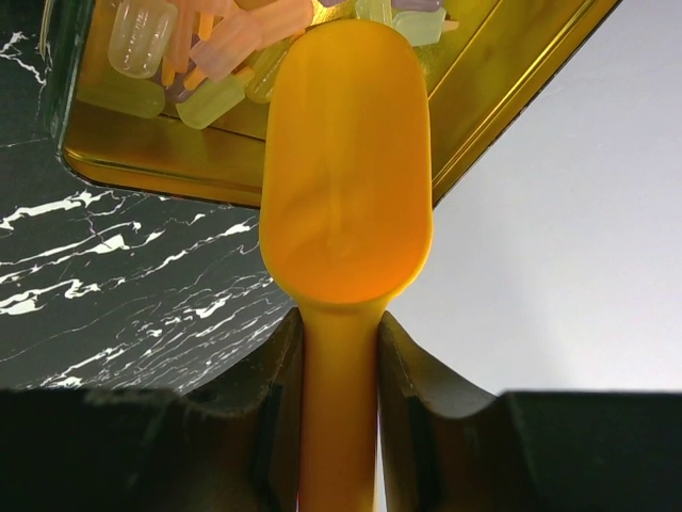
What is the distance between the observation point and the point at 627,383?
1.725 ft

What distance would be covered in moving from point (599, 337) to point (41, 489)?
0.612 meters

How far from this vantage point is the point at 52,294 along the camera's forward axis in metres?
0.261

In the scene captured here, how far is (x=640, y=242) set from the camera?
1.500 feet

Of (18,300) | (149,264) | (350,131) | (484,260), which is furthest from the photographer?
(484,260)

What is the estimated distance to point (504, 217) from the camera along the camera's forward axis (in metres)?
0.558

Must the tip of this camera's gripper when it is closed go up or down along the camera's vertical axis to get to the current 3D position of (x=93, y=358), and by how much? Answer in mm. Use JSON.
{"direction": "down", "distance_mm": 65}

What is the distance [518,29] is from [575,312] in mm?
445

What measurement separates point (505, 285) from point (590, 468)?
23.44 inches

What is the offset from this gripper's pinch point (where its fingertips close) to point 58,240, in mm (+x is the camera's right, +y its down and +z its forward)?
(-159, -31, 82)

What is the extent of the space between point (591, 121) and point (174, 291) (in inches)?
18.06

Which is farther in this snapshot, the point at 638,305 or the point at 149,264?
the point at 638,305

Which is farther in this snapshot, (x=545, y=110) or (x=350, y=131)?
(x=545, y=110)

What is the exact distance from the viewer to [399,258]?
11.1 centimetres

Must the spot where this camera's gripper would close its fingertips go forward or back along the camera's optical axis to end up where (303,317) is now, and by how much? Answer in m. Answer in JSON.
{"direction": "back", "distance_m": 0.033}

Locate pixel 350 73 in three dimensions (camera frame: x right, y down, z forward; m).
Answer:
(0.001, -0.051, 0.114)

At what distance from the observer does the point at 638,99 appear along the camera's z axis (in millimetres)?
411

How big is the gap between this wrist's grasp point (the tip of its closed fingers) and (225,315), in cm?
36.0

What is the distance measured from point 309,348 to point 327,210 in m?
0.038

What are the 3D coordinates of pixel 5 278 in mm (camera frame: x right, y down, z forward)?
(-186, 10, 227)

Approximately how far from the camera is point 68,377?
0.349m

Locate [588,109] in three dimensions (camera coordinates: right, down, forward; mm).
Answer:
(262, -162, 444)

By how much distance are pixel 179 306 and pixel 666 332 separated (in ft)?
1.743

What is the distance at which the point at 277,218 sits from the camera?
4.42 inches

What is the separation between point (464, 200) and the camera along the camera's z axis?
1.941 feet

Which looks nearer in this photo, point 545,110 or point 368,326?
point 368,326

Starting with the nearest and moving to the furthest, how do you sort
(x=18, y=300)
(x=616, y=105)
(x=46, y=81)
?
(x=46, y=81) → (x=18, y=300) → (x=616, y=105)
